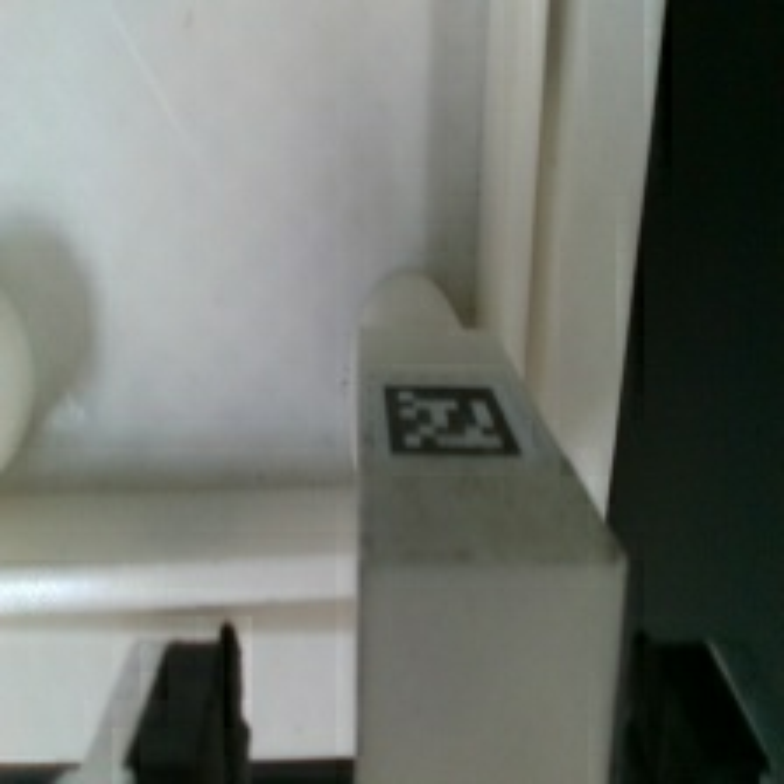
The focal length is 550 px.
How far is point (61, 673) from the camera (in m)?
0.132
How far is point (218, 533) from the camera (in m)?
0.143
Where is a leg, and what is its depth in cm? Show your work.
Location: (474, 526)
Edges: (358, 530), (607, 530)
Apparent size = 607 - 358 = 249 px
Actual size ≈ 3.2 cm
Distance from the camera = focal length × actual size / apparent size = 550 × 3.2 / 249 = 7.1 cm
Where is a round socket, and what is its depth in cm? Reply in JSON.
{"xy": [19, 369], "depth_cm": 14.3}
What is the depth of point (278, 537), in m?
0.142
